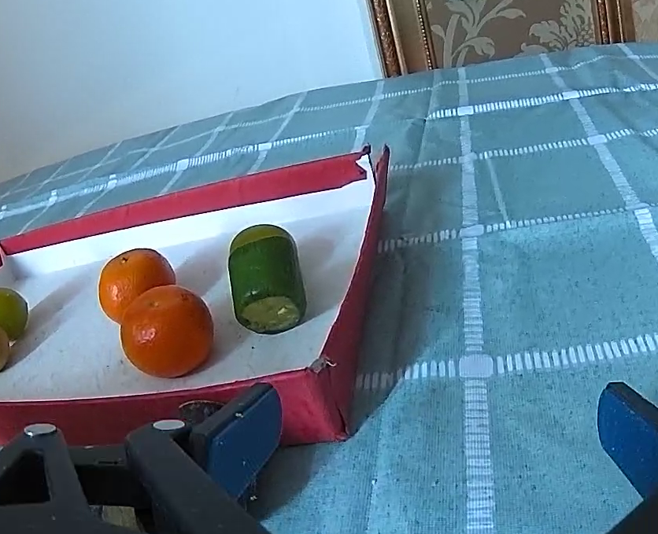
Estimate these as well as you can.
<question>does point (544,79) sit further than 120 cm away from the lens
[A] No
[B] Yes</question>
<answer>A</answer>
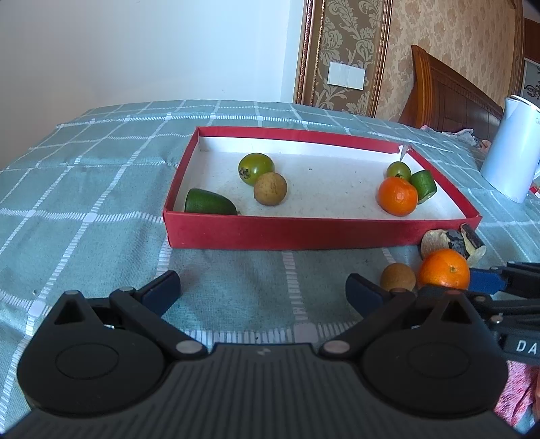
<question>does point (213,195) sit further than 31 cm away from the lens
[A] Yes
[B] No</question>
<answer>B</answer>
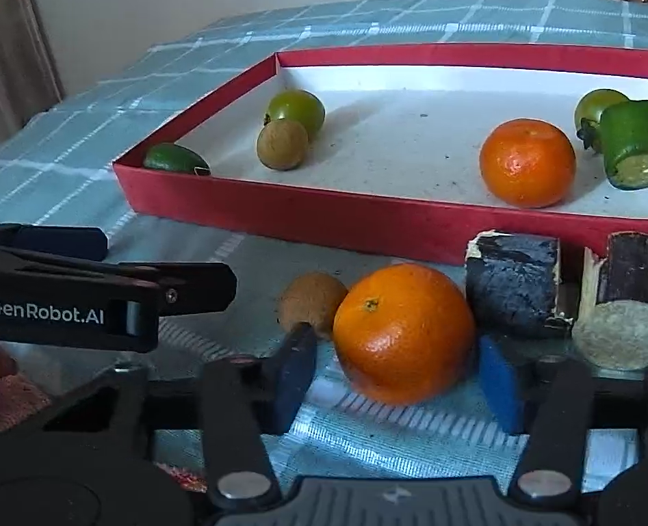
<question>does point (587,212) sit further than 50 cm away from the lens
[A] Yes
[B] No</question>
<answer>B</answer>
